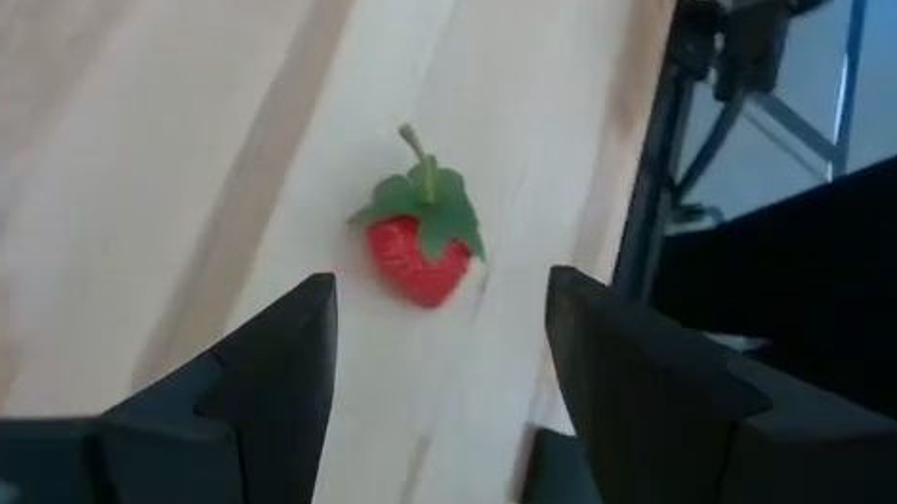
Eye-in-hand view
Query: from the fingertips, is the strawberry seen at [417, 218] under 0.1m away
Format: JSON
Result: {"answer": true}
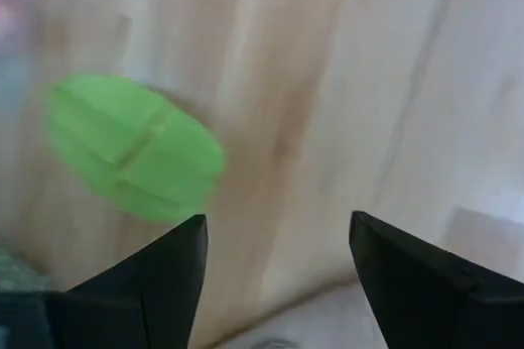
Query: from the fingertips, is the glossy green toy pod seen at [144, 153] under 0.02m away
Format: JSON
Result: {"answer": false}
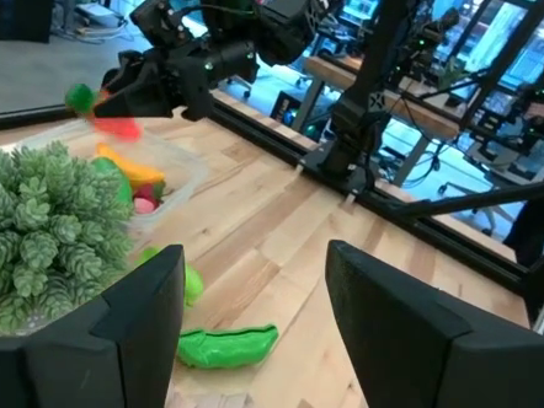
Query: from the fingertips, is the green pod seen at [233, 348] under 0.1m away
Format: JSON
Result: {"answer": false}
